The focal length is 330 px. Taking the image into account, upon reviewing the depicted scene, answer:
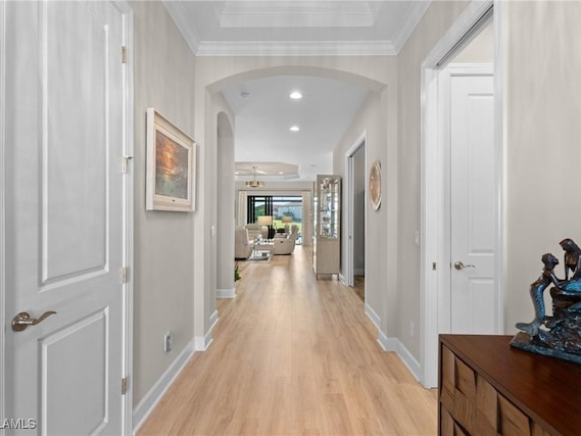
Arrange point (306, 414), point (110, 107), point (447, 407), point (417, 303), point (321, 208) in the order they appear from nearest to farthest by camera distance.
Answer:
point (447, 407), point (110, 107), point (306, 414), point (417, 303), point (321, 208)

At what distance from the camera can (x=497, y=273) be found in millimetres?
1606

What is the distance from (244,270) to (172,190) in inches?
220

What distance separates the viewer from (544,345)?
3.28 feet

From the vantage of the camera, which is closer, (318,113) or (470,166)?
(470,166)

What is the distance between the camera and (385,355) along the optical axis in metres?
3.01

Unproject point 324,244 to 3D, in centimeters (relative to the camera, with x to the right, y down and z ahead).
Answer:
(69, 54, 679)

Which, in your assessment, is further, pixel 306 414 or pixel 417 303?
pixel 417 303

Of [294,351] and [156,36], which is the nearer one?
[156,36]

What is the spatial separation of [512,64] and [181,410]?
2.68m

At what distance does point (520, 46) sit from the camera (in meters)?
1.45

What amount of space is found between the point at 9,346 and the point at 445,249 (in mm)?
2473

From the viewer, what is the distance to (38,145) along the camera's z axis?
1.21m

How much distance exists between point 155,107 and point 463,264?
2.44 meters

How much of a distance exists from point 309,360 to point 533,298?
7.15 ft

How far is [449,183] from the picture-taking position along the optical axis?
2450 mm

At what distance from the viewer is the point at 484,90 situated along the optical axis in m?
2.44

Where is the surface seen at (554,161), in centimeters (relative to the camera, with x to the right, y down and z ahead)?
(102, -22, 127)

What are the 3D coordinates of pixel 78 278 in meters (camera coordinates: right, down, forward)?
(-0.92, 0.26, 1.44)

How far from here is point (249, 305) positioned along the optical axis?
4667 millimetres

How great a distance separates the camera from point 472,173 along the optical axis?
245cm

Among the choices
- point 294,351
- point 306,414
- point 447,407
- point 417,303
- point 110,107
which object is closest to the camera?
point 447,407

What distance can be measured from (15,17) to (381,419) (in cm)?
262
